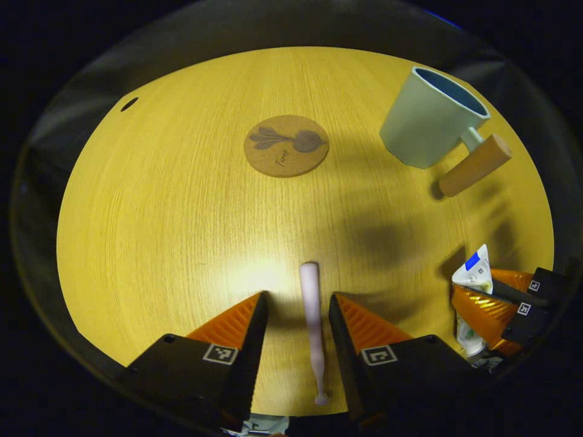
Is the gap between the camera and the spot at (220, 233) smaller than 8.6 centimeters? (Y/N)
N
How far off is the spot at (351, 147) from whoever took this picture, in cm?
17.6
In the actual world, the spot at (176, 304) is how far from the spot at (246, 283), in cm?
7.5
